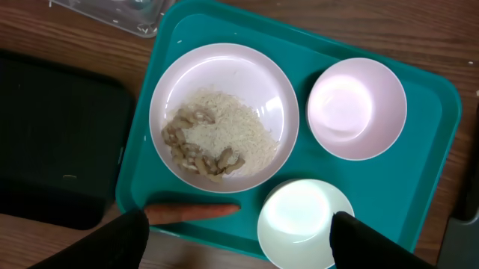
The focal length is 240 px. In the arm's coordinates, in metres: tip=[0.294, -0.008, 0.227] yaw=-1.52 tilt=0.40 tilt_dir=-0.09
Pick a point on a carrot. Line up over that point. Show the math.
Carrot: at (167, 213)
Spot straight below the gripper: (229, 152)
Gap right in the picture: about -0.076 m
Gap up in the picture: about -0.075 m
Picture right, in the arm's axes = (cos(yaw), sin(yaw)) = (cos(-1.52), sin(-1.52)) = (0.051, -0.999)
Picture up, in the arm's axes = (-sin(yaw), cos(yaw)) = (0.999, 0.051)
Move = gap right * picture right + gap up * picture up = -0.076 * (0.051, -0.999) + (-0.075) * (0.999, 0.051) = (-0.079, 0.072) m
Goal = tip + move = (0.294, -0.008) + (-0.079, 0.072) = (0.215, 0.064) m
Distance to move = sqrt((-0.079)^2 + 0.072^2) = 0.107 m
Lined up before the move (within 0.02 m)? 0.107 >= 0.02, so no
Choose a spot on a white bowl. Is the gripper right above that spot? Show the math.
White bowl: at (228, 66)
Spot straight below the gripper: (229, 152)
Gap right in the picture: about -0.002 m
Gap up in the picture: about 0.108 m
Picture right, in the arm's axes = (cos(yaw), sin(yaw)) = (cos(-1.52), sin(-1.52)) = (0.051, -0.999)
Picture up, in the arm's axes = (-sin(yaw), cos(yaw)) = (0.999, 0.051)
Move = gap right * picture right + gap up * picture up = -0.002 * (0.051, -0.999) + 0.108 * (0.999, 0.051) = (0.108, 0.008) m
Goal = tip + move = (0.294, -0.008) + (0.108, 0.008) = (0.402, 0.000) m
Distance to move = sqrt(0.108^2 + 0.008^2) = 0.108 m
Lined up (within 0.02 m)? 0.108 >= 0.02, so no
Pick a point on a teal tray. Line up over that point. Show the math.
Teal tray: at (386, 183)
Spot straight below the gripper: (229, 152)
Gap right in the picture: about 0.221 m
Gap up in the picture: about -0.046 m
Picture right, in the arm's axes = (cos(yaw), sin(yaw)) = (cos(-1.52), sin(-1.52)) = (0.051, -0.999)
Picture up, in the arm's axes = (-sin(yaw), cos(yaw)) = (0.999, 0.051)
Move = gap right * picture right + gap up * picture up = 0.221 * (0.051, -0.999) + (-0.046) * (0.999, 0.051) = (-0.035, -0.223) m
Goal = tip + move = (0.294, -0.008) + (-0.035, -0.223) = (0.259, -0.231) m
Distance to move = sqrt((-0.035)^2 + (-0.223)^2) = 0.226 m
Lined up before the move (within 0.02 m)? 0.226 >= 0.02, so no
